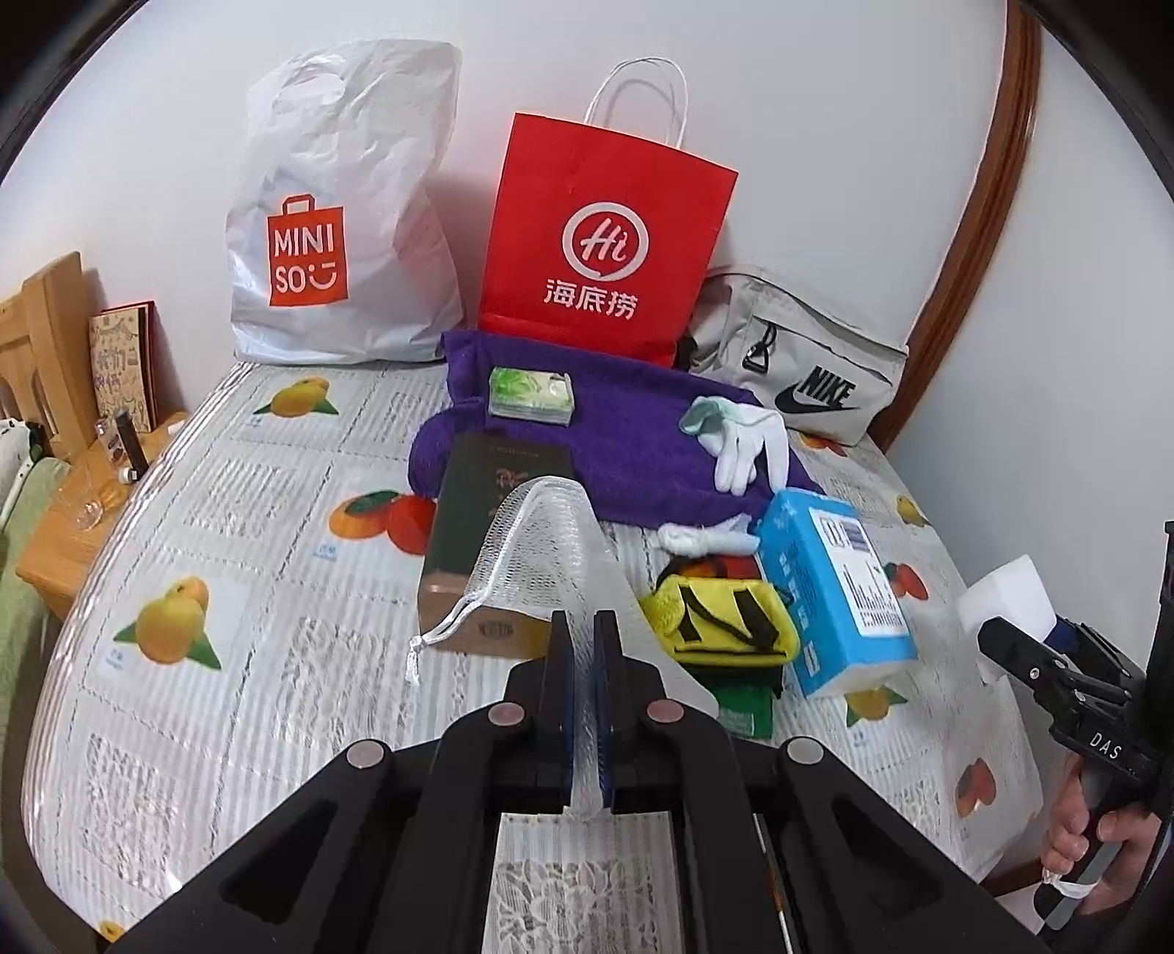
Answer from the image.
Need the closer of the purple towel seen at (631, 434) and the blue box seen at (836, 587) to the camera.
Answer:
blue box
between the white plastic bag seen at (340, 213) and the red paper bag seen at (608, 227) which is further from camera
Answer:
red paper bag
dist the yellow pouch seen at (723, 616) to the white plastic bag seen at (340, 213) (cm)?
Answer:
42.1
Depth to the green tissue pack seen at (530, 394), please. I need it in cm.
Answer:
39.0
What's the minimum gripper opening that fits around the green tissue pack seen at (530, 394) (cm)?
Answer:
7.7
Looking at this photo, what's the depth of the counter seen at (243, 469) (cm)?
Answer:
28.2
